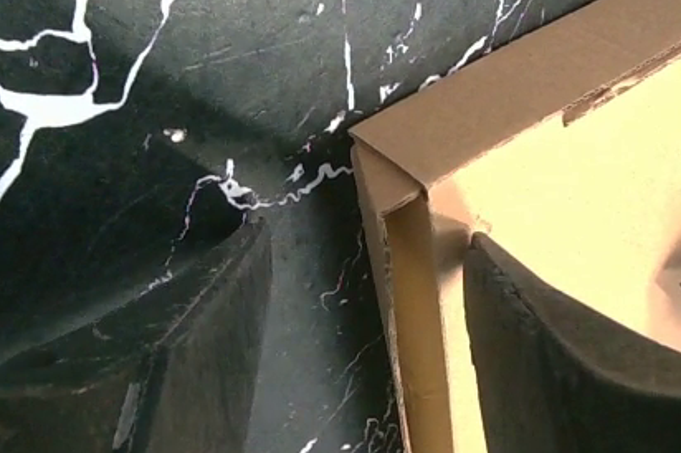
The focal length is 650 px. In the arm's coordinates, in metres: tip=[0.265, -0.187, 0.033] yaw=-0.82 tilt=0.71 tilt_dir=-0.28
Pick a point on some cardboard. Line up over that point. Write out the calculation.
Cardboard: at (584, 146)
Spot straight below the gripper: (321, 209)
Gap right in the picture ~ 0.056 m
Gap up in the picture ~ 0.015 m
Picture right, in the arm's axes = (cos(yaw), sin(yaw)) = (cos(-0.82), sin(-0.82)) = (0.682, -0.731)
Picture up, in the arm's axes = (-sin(yaw), cos(yaw)) = (0.731, 0.682)
Move = gap right * picture right + gap up * picture up = 0.056 * (0.682, -0.731) + 0.015 * (0.731, 0.682) = (0.049, -0.031) m
New position = tip + move = (0.265, -0.187) + (0.049, -0.031) = (0.314, -0.218) m
Length of the move = sqrt(0.049**2 + (-0.031)**2) = 0.058 m
Lined up before moving (within 0.02 m)? 0.058 >= 0.02, so no
